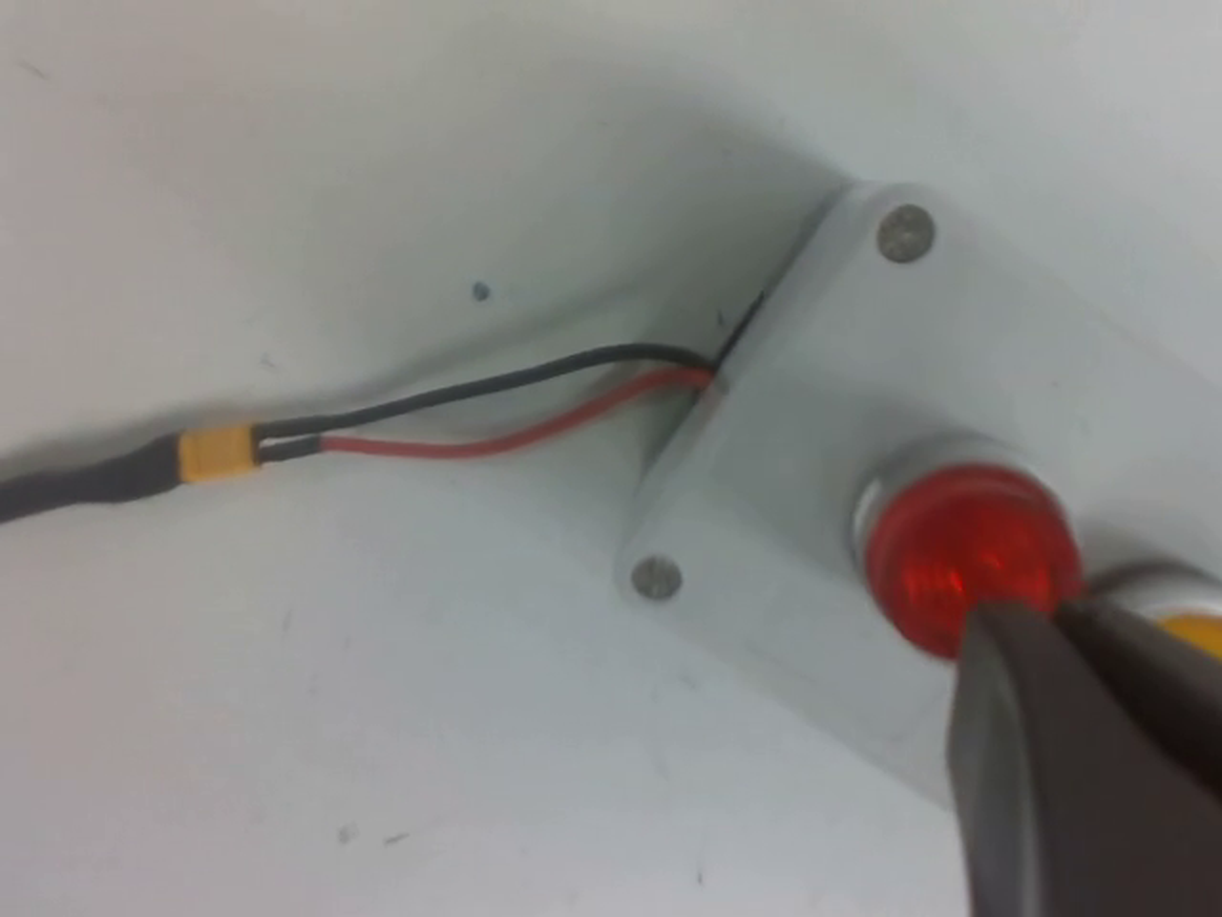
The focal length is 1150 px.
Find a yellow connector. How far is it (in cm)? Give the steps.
Pixel: (216, 457)
Endpoints: (178, 458), (254, 449)
Apparent size = √((254 - 178)² + (458 - 449)²) = 77 px
Real size ≈ 1.6 cm
Depth = focal length × real size / apparent size = 1150 × 1.6 / 77 = 23.9 cm
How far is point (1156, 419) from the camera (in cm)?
15.5
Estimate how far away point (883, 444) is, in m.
0.16
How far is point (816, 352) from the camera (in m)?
0.16
